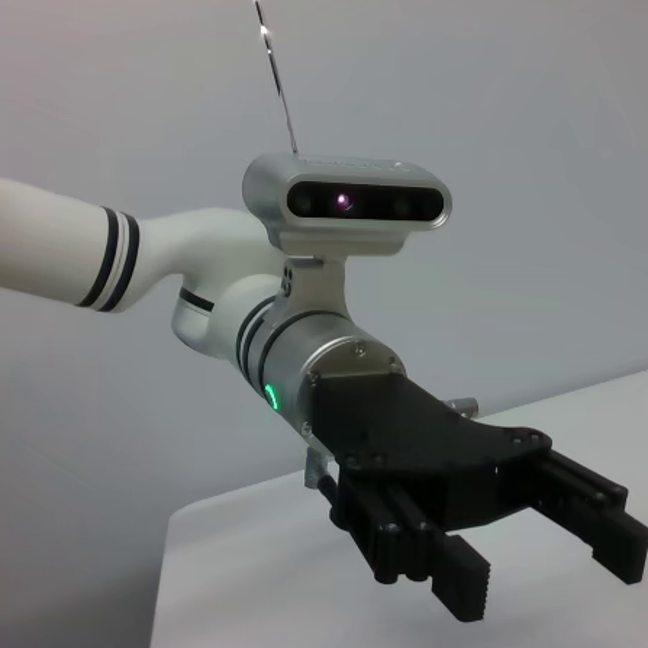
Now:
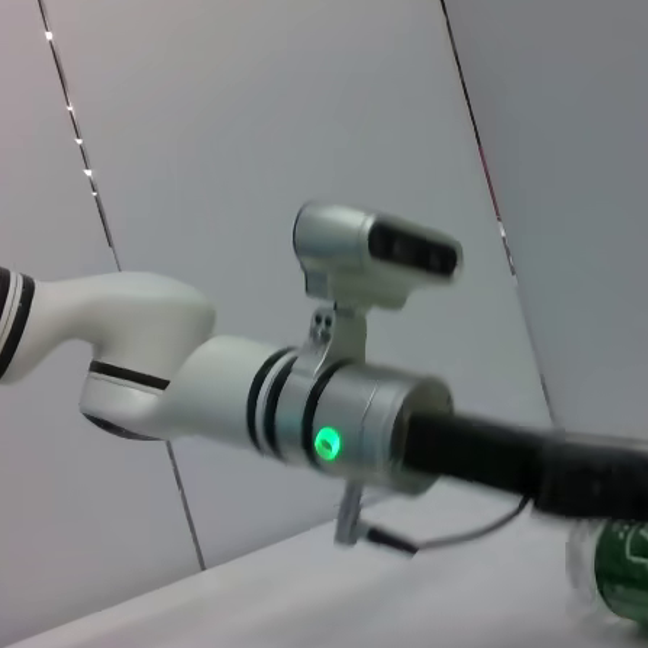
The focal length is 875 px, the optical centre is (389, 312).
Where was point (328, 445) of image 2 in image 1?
moved
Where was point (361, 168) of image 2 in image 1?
[548, 47]
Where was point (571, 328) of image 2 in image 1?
out of view
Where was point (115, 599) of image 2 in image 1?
[287, 465]
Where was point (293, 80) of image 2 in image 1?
out of view
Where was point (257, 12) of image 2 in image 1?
out of view
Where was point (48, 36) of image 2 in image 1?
out of view
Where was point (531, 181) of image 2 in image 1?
out of view
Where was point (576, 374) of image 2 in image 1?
out of view
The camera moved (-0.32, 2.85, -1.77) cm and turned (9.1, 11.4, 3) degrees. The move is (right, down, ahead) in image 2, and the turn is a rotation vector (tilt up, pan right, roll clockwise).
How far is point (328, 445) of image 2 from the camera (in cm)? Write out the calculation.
In image 1: it moved, so can't triangulate
Depth by eye ≈ 42.9 cm
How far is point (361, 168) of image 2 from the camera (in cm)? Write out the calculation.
In image 1: (548, 47)
Lens distortion: small
Without the rotation = (548, 47) rotated by (-9.1, -11.4, -3) degrees = (360, 193)
Shift in y = 193 − 168 = 25 px
Pixels from centre = 193 − 312 = -119 px
Depth = (focal length × move down − pixels from centre × move ahead) ÷ shift = (875 × 2.85 − (-119) × (-1.77)) ÷ 25 = (2493.75 − 210.63) ÷ 25 = 2283.12 ÷ 25 = 91.3 cm
